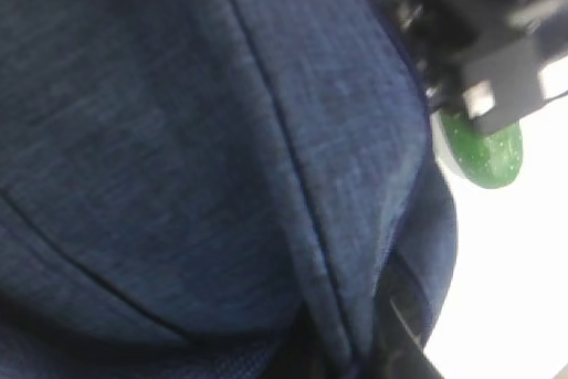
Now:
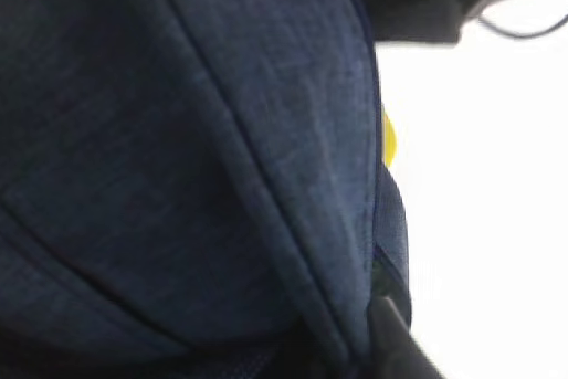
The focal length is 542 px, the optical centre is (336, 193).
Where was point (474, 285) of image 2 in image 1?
[499, 238]
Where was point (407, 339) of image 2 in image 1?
on the gripper
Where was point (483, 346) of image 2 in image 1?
[510, 295]
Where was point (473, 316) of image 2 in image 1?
[499, 267]
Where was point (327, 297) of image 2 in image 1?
moved
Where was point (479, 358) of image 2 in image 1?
[506, 307]
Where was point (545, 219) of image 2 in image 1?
out of view
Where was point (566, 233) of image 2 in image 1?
out of view
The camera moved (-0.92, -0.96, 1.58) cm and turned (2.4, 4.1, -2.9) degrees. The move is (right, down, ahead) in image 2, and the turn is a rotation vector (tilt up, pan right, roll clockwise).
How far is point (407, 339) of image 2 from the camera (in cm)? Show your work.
Match in image 1: it moves with the camera, so can't triangulate
Estimated depth ≈ 9.7 cm
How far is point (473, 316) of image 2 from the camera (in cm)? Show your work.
Match in image 1: (499, 267)
Lens distortion: small
Without the rotation = (499, 267) rotated by (-2.4, -4.1, 2.9) degrees = (454, 296)
Parallax in y = 296 - 316 = -20 px
Pixels from centre = 296 - 193 = 103 px
Depth = (focal length × move down - pixels from centre × move ahead) / parallax = (542 × (-0.96) - 103 × 1.58) / (-20) = (-520.32 - 162.74) / (-20) = -683.06 / (-20) = 34.2 cm
